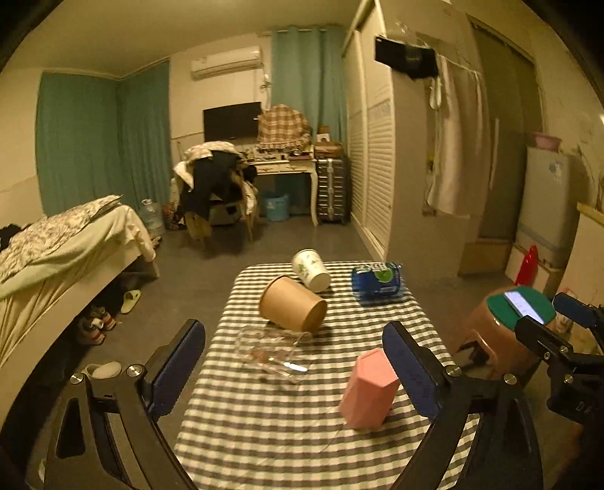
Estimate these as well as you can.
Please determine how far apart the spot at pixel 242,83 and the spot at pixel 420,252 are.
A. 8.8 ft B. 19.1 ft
A
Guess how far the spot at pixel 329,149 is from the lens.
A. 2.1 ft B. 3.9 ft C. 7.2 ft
C
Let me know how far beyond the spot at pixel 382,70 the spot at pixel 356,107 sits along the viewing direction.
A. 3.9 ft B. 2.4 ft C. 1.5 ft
B
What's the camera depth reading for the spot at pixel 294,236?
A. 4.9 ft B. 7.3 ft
B
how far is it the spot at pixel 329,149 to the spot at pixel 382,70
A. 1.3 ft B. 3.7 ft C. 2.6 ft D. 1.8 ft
B
